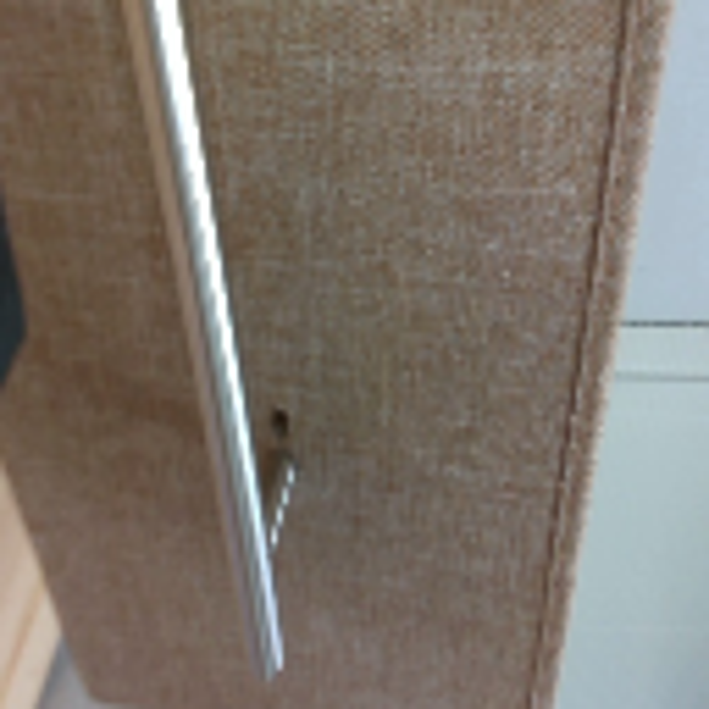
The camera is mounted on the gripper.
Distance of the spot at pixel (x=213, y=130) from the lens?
172 mm.
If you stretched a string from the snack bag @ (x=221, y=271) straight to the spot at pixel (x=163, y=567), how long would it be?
No snack bag in view, so I can't say.
